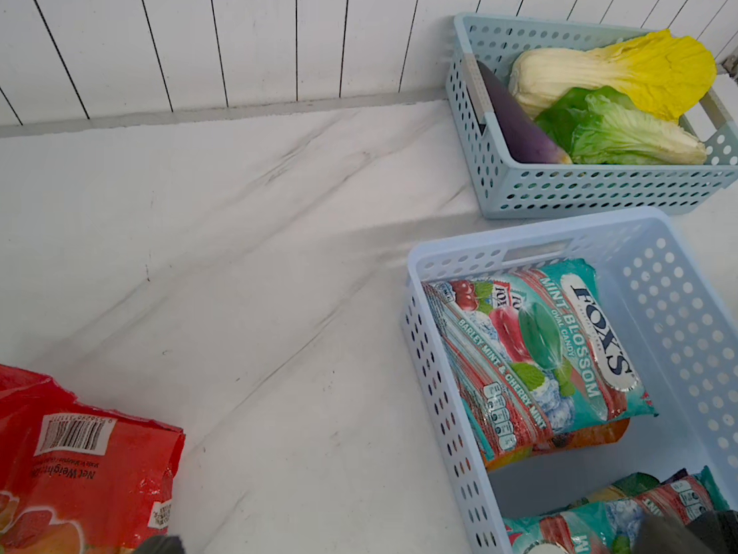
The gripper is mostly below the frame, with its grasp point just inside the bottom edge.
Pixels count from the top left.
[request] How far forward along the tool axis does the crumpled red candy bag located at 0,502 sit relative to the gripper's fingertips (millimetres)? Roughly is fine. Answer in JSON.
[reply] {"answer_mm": 112}
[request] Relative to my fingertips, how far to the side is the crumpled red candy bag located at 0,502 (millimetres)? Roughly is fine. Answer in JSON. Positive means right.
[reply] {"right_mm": -214}
